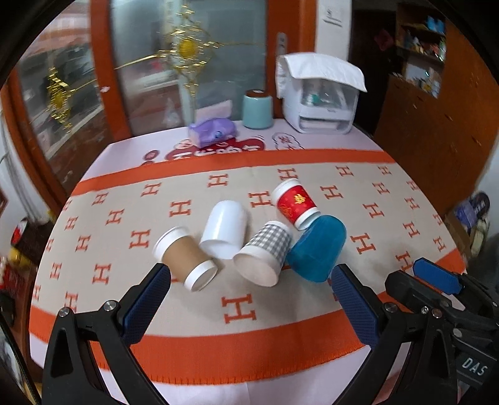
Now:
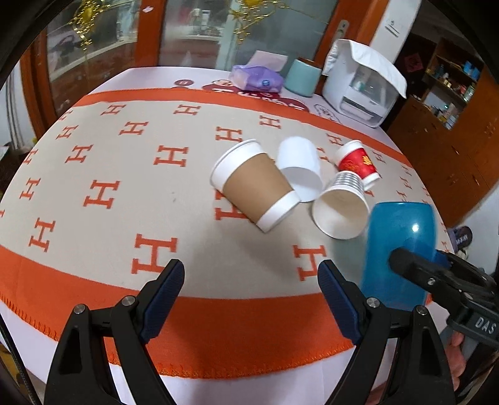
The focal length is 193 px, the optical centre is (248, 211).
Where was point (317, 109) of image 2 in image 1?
[275, 140]
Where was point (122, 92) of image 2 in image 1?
[104, 177]
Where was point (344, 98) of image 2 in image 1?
[300, 117]
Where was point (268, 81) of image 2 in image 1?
[219, 131]
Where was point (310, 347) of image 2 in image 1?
[234, 371]
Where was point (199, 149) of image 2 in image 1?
[157, 229]
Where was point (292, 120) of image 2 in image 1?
[242, 168]
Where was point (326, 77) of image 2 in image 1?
[281, 99]
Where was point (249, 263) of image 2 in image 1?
[188, 313]
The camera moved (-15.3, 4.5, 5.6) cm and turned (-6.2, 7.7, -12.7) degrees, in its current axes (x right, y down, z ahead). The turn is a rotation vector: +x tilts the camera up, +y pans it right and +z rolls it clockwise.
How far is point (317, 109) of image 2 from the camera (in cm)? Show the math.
In image 1: (275, 140)
Lens distortion: too large to triangulate
Estimated depth ~ 51.8 cm
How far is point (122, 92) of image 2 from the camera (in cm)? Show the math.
In image 1: (104, 177)
Lens distortion: too large to triangulate
Estimated depth ~ 34.1 cm
